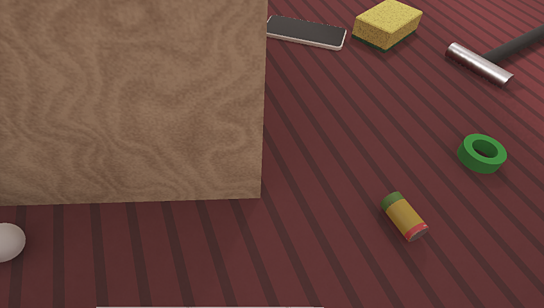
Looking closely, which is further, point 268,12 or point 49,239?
point 268,12

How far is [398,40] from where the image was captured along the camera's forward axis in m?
0.63

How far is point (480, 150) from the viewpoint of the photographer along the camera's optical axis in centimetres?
46.8

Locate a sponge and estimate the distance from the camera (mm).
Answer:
(386, 25), 600 mm

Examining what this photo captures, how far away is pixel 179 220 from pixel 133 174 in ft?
0.23

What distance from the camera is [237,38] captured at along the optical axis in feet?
0.81

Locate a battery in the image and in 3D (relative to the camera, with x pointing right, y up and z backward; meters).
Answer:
(404, 216), at (0.141, -0.067, -0.367)

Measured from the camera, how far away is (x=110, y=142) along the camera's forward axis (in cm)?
31.7

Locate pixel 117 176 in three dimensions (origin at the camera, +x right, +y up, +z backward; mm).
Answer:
(-159, -23, -355)

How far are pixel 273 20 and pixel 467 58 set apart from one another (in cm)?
34.9

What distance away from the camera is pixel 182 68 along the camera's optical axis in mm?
262

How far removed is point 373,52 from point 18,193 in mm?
560

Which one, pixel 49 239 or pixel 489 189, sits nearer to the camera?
pixel 49 239

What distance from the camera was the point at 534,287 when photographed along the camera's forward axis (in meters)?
0.35

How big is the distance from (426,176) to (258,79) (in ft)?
0.90

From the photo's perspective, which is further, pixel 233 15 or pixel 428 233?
pixel 428 233

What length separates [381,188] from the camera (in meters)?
0.42

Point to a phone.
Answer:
[306,32]

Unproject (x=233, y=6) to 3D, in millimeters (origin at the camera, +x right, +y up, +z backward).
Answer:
(-25, 98, -228)

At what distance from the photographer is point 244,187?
38.3 centimetres
